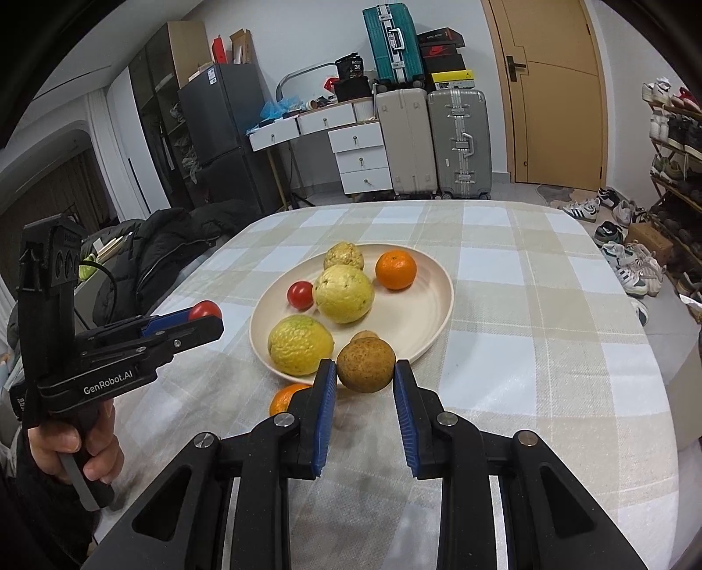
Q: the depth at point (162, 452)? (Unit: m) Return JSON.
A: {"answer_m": 0.178}
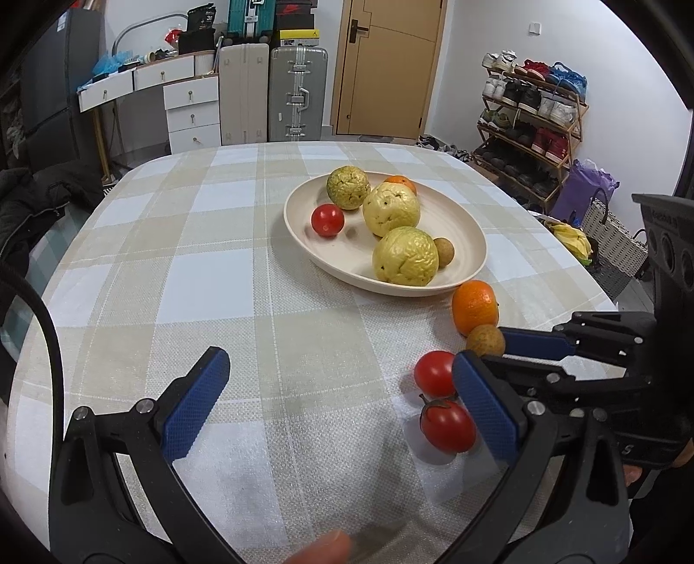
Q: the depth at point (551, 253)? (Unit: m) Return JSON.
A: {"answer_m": 0.344}
